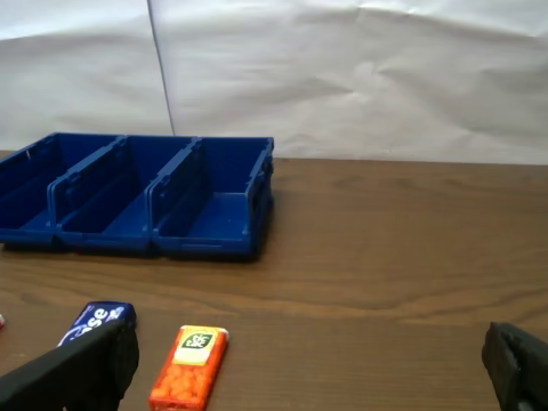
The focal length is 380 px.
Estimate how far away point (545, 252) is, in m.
0.403
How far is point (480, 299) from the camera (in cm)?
34.1
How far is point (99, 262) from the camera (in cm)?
38.5
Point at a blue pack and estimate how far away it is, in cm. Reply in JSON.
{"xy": [102, 312], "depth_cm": 29.7}
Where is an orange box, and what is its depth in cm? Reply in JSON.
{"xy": [183, 387], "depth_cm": 24.8}
